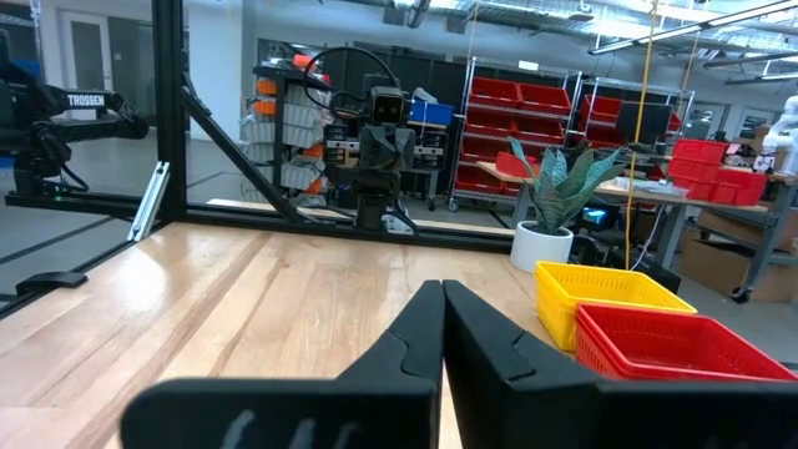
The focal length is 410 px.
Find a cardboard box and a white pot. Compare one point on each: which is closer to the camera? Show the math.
Cardboard box: pixel (713, 262), depth ≈ 314.0 cm
White pot: pixel (536, 247), depth ≈ 68.5 cm
Depths: 68.5 < 314.0
Closer to the camera: white pot
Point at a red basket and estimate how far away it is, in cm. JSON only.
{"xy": [641, 344], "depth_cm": 43.0}
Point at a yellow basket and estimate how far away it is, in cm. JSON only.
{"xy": [621, 282], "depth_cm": 53.9}
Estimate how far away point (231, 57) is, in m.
4.538
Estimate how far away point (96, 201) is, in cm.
72.8
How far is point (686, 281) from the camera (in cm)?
326.0
